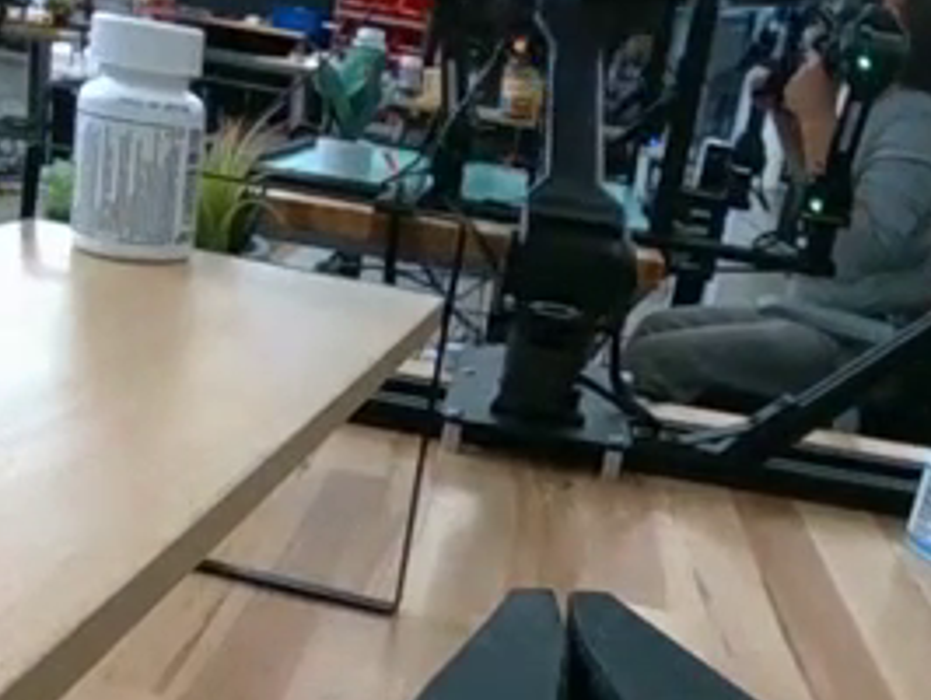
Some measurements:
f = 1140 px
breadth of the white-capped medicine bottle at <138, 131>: 0.048 meters
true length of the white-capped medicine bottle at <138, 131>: 0.092 meters
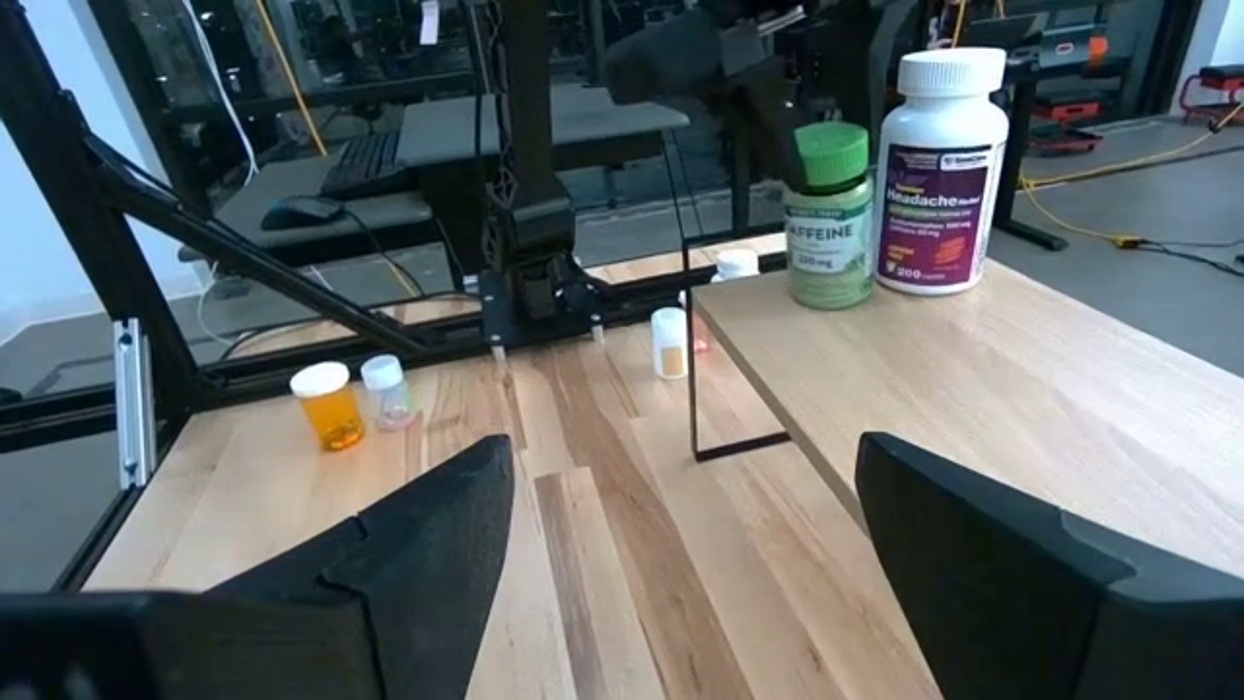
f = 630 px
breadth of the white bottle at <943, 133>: 0.065 meters
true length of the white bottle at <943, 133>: 0.134 meters
